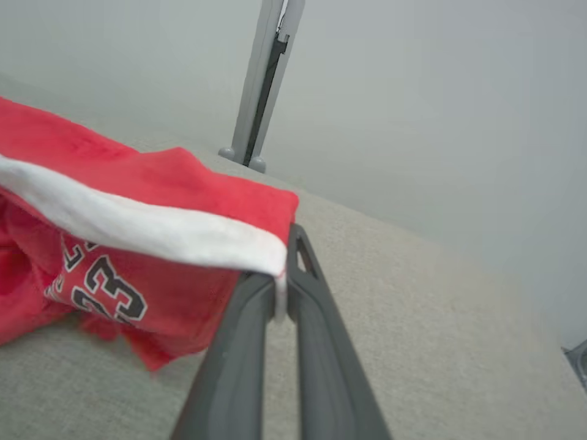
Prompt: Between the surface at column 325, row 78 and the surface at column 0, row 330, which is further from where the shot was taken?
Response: surface at column 325, row 78

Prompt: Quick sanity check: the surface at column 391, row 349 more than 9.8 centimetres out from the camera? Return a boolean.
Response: true

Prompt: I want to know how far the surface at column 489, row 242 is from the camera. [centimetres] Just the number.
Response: 70.5

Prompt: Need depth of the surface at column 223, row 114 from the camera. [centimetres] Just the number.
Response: 65.7

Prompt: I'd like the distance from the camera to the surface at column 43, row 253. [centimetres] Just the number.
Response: 14.0

